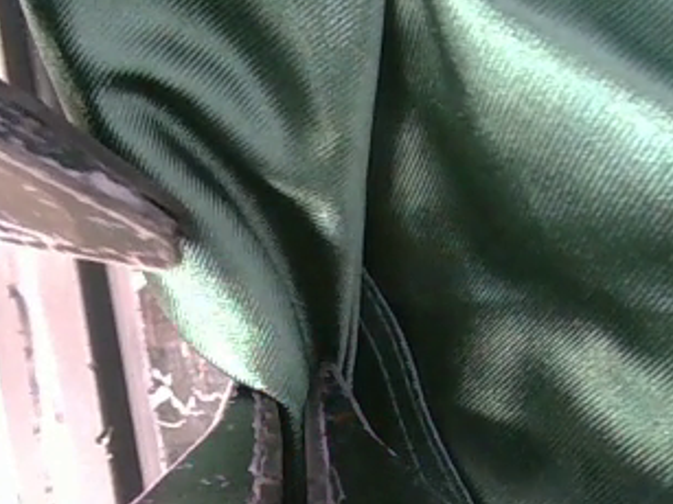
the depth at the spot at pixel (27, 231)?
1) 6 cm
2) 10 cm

2

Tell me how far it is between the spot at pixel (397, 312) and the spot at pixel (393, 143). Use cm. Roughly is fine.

3 cm

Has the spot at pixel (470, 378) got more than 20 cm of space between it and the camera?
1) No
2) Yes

1

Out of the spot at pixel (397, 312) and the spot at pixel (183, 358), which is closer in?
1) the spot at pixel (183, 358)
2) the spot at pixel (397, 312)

2

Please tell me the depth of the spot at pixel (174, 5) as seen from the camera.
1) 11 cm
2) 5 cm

1

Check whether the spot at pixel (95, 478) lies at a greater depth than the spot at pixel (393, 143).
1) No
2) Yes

2

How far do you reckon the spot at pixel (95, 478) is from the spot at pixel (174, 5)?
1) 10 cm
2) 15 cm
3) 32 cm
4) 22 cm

4

